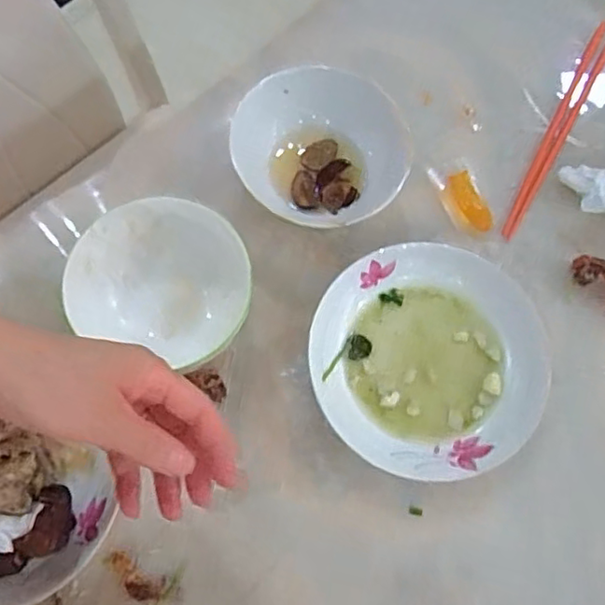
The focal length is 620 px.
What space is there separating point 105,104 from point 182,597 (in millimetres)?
656

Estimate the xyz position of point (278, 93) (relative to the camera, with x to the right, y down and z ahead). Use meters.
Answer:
(-0.019, -0.163, 0.487)

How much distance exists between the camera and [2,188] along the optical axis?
2.600 feet

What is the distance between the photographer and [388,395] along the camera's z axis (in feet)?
1.486

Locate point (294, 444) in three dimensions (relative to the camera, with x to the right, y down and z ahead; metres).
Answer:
(-0.006, 0.103, 0.451)

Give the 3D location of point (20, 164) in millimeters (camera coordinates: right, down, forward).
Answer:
(-359, -175, 791)

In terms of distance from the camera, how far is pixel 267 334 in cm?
47.9

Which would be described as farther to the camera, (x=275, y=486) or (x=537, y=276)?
(x=537, y=276)

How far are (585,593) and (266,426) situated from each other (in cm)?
24.2

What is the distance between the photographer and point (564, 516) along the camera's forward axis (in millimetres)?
430

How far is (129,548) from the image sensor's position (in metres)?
0.424

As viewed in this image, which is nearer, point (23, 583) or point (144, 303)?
point (23, 583)

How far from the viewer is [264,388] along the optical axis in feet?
1.514

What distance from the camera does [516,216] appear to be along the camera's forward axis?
0.508 meters

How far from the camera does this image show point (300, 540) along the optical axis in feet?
1.443

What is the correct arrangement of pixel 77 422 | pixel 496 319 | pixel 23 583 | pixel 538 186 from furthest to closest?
pixel 538 186 → pixel 496 319 → pixel 23 583 → pixel 77 422

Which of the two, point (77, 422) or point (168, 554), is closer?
point (77, 422)

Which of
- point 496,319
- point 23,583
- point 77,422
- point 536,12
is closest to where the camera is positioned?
point 77,422

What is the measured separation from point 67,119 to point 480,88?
52.5 centimetres

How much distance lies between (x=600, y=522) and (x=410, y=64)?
1.297 ft

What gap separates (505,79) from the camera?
0.539 m

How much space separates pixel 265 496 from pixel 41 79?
1.846ft

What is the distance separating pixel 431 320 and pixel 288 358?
0.113 m
